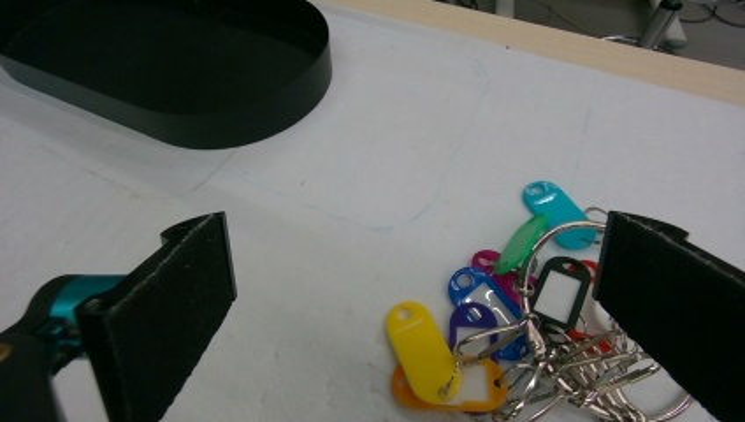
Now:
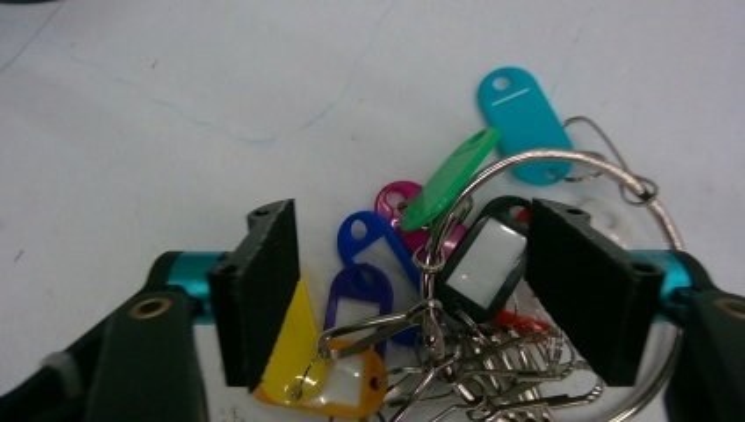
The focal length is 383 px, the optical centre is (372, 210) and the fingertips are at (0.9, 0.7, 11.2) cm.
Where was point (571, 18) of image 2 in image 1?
[571, 153]
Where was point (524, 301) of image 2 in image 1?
[590, 323]
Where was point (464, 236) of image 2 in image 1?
[537, 281]
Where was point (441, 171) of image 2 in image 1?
[513, 241]
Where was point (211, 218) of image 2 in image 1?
[353, 280]
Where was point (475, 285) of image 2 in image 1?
[553, 309]
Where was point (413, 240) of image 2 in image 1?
[506, 281]
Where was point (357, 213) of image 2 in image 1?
[461, 269]
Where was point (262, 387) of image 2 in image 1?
[416, 395]
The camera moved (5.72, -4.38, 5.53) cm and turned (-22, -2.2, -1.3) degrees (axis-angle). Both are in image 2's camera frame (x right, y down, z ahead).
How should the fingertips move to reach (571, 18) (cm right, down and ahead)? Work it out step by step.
In image 1: (571, 153)
Lens distortion: small
Corrected for the turn = (571, 153) rotated by (22, 2.2, 1.3) degrees = (625, -13)
Shift in x = 625 - 571 = 54 px
Pixels from centre = 625 - 372 = 253 px
Depth = (focal length × move right - pixels from centre × move ahead) / shift = (383 × 5.72 - 253 × 5.53) / 54 = (2190.76 - 1399.09) / 54 = 791.67 / 54 = 14.7 cm
Right of the camera = (x - centre x) × depth / focal length = (571 - 372) × 14.7 / 383 = 7.6 cm
Down from the camera = (y - centre y) × depth / focal length = (18 - 210) × 14.7 / 383 = -7.4 cm
Offset = (right, down, depth) - fingertips = (7.6, -7.4, 14.7) - (0.9, 0.7, 11.2) = (6.7, -8.1, 3.5) cm
Would closing now pinch that exact spot? no
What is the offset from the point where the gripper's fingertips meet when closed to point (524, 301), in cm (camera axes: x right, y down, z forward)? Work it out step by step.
In image 1: (590, 323)
Lens distortion: small
Corrected for the turn = (590, 323) rotated by (22, 2.2, 1.3) degrees = (600, 178)
Shift in y = 178 - 301 = -123 px
Pixels from centre = 178 - 210 = -32 px
Depth = (focal length × move down - pixels from centre × move ahead) / shift = (383 × (-4.38) - (-32) × 5.53) / (-123) = (-1677.54 - (-176.96)) / (-123) = -1500.58 / (-123) = 12.2 cm
Right of the camera = (x - centre x) × depth / focal length = (524 - 372) × 12.2 / 383 = 4.8 cm
Down from the camera = (y - centre y) × depth / focal length = (301 - 210) × 12.2 / 383 = 2.9 cm
Offset = (right, down, depth) - fingertips = (4.8, 2.9, 12.2) - (0.9, 0.7, 11.2) = (3.9, 2.2, 1.0) cm
Would closing now pinch that exact spot? no
